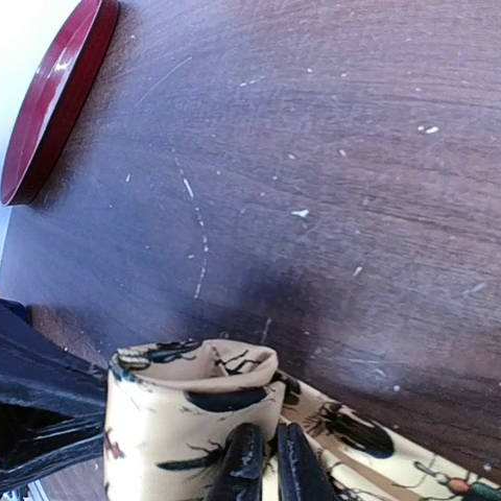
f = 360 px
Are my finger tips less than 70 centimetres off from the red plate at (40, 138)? Yes.
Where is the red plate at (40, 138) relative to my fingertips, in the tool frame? Left: 20.3 centimetres, then up: 7.3 centimetres, then forward: 22.1 centimetres.
